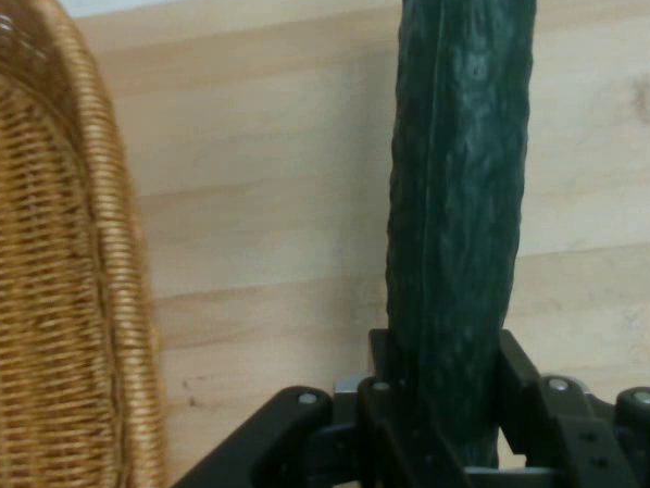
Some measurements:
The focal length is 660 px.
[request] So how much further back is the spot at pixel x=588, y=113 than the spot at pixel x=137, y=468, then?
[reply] 0.061 meters behind.
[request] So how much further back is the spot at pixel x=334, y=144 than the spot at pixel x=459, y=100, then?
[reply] 0.148 meters behind.
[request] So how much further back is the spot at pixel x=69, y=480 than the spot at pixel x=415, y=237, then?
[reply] 0.133 meters behind.
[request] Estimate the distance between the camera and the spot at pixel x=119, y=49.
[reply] Looks like 0.304 meters.
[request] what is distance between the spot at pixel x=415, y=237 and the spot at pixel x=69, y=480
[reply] roughly 0.214 meters
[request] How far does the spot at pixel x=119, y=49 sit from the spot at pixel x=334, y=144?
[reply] They're about 0.108 meters apart.
